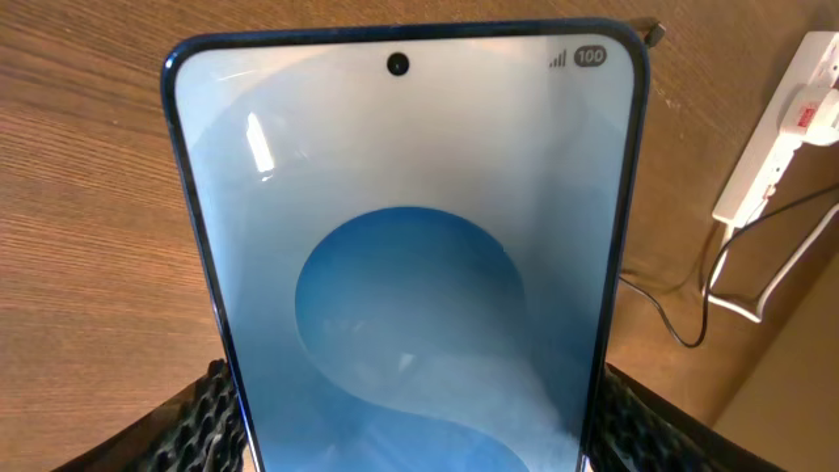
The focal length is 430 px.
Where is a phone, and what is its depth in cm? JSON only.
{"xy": [407, 156], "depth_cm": 6.9}
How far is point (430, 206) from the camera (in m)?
0.072
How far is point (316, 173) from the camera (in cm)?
7.1
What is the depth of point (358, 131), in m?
0.068
